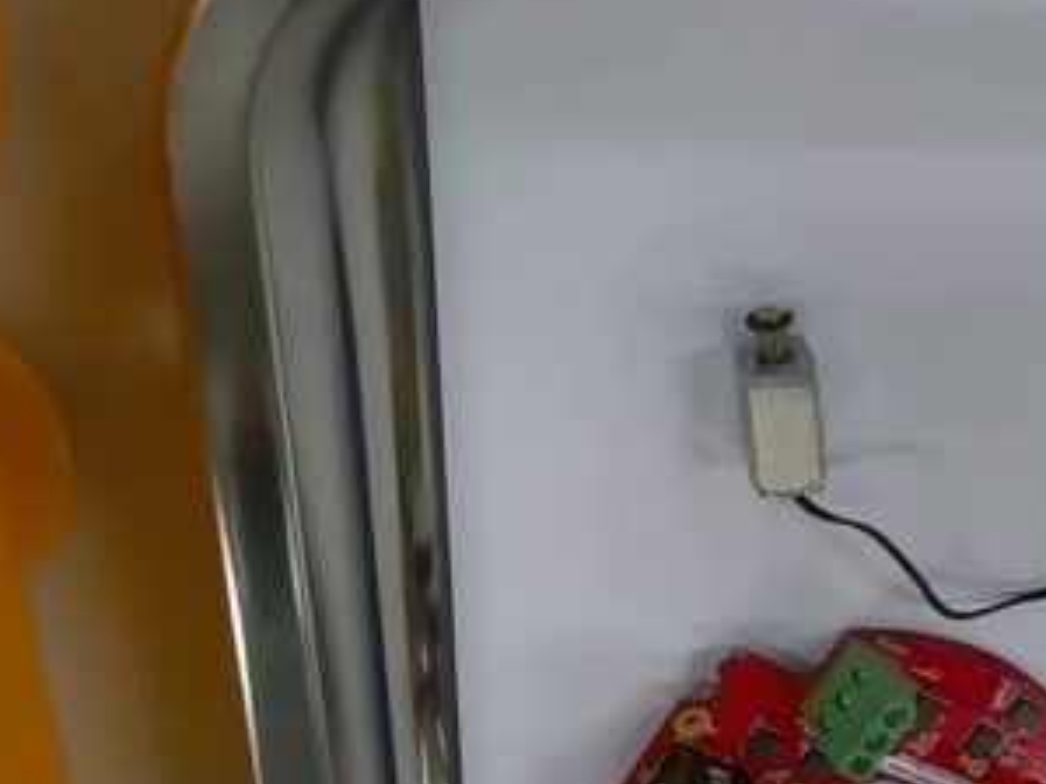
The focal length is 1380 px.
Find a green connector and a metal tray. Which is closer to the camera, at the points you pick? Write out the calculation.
Green connector: at (862, 708), depth ≈ 22.4 cm
Metal tray: at (295, 99), depth ≈ 15.7 cm
Compare the depths: 15.7 < 22.4
Answer: metal tray
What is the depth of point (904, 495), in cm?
21.7
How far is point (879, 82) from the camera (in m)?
0.186
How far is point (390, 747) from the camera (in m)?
0.216
